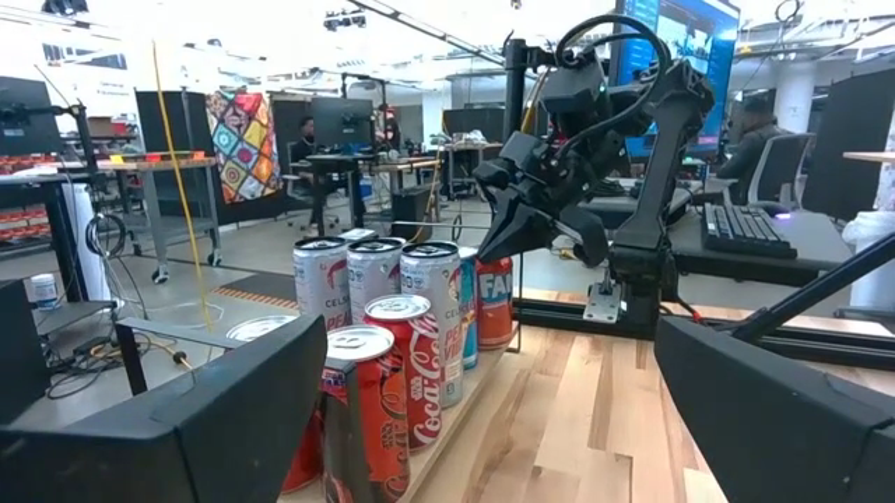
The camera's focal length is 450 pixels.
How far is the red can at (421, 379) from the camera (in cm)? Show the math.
Real size ≈ 12.4 cm
Opposite edges: (391, 295), (439, 430)
Size in pixels = √((439 - 391)² + (430 - 295)²) = 143 px
Distance = focal length × real size / size in pixels = 450 × 12.4 / 143 = 39.0 cm
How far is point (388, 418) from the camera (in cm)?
29.9
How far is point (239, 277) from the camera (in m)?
3.70
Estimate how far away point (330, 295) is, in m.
0.46
